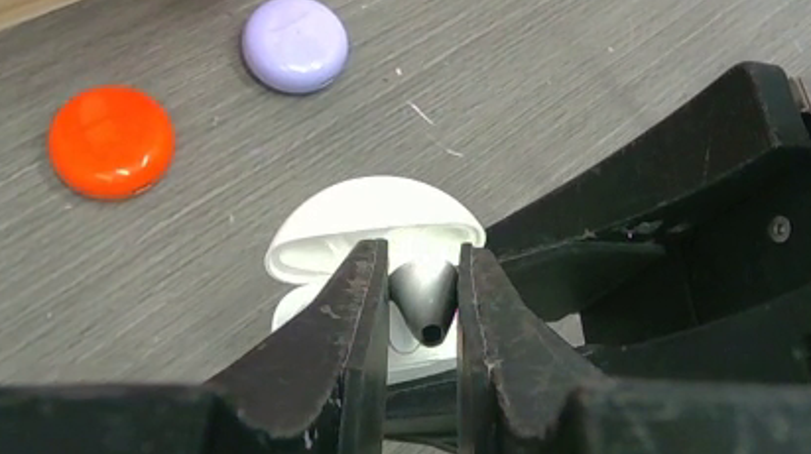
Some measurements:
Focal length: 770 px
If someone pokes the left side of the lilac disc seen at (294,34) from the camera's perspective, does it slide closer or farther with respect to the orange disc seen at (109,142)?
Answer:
farther
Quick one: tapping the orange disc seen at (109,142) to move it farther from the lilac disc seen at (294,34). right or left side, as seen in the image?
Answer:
right
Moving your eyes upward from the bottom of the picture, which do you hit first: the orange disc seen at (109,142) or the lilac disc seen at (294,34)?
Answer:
the orange disc
